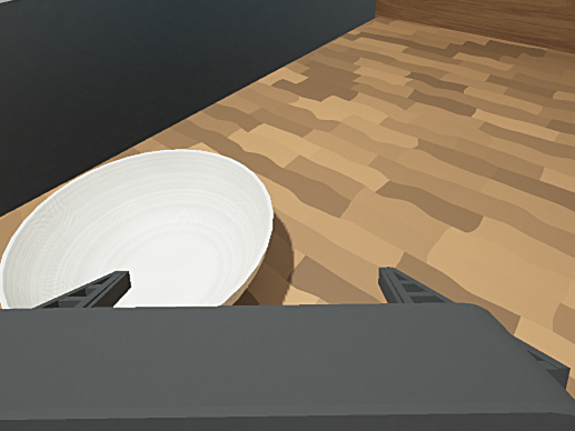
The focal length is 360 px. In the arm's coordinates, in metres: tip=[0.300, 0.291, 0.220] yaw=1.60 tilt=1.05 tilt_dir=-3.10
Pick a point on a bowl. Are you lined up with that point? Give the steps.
Bowl: pixel (145, 231)
Where the gripper would land if lowered straight down: (278, 394)
Gap right in the image ≈ -0.132 m
Gap up in the image ≈ 0.146 m
Image right, in the arm's axes = (cos(yaw), sin(yaw)) = (cos(1.60), sin(1.60)) = (-0.029, 1.000)
Image up, in the arm's axes = (-sin(yaw), cos(yaw)) = (-1.000, -0.029)
Move = gap right * image right + gap up * image up = -0.132 * (-0.029, 1.000) + 0.146 * (-1.000, -0.029) = (-0.142, -0.136) m
Target = tip + move = (0.300, 0.291) + (-0.142, -0.136) = (0.158, 0.155) m
Distance to move = sqrt((-0.142)^2 + (-0.136)^2) = 0.197 m
Lined up (within 0.02 m)? 0.197 >= 0.02, so no
